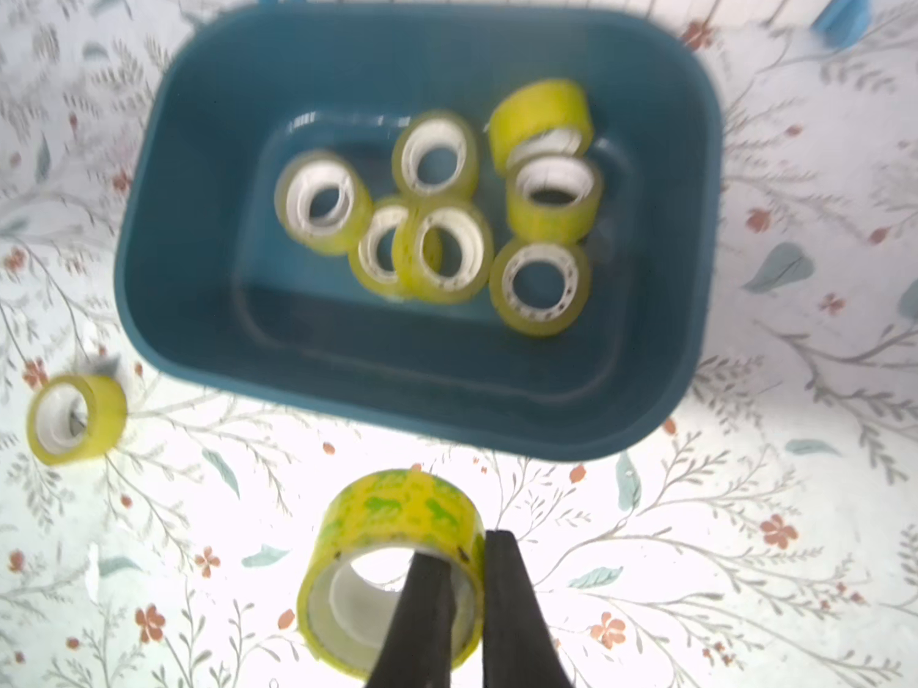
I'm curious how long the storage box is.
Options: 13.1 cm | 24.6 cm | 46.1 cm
24.6 cm
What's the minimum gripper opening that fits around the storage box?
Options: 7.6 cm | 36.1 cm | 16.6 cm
16.6 cm
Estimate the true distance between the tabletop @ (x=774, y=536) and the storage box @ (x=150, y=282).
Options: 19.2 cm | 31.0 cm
31.0 cm
